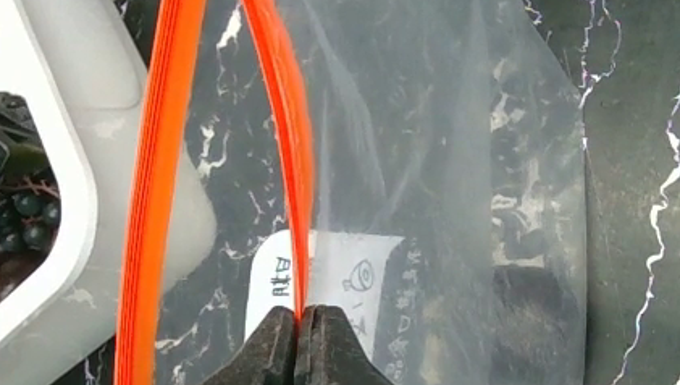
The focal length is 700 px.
Which sits closer to the camera, the zip-top bag at (461,135) or the zipper at (170,86), in this frame?
The zipper.
Checking: how far is point (225,303) from my camera right now? No need to be exact.
0.45 metres.
What is the depth value of point (160,177)? No need to be exact.
0.17 metres.
Looking at this photo, what's the depth of point (430,26)? No need to be exact.
0.40 metres.
What's the camera depth reading for point (76,319)? No need to be exact.
0.39 metres.
Kindly provide the distance between the zip-top bag at (461,135) and the zipper at (170,86). No need to be exact.
0.24 metres.
How far does point (399,54) lie from the point of view of this shot? No need to be exact.
0.41 metres.
